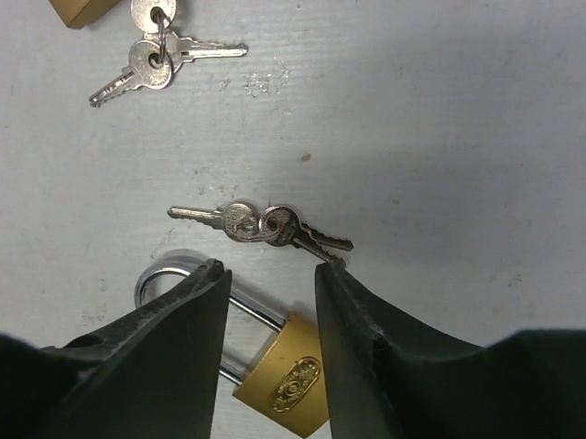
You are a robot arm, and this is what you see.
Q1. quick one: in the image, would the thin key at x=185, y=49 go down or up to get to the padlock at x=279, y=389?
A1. Down

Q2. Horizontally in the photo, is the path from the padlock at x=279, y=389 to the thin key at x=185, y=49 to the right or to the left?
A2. Left

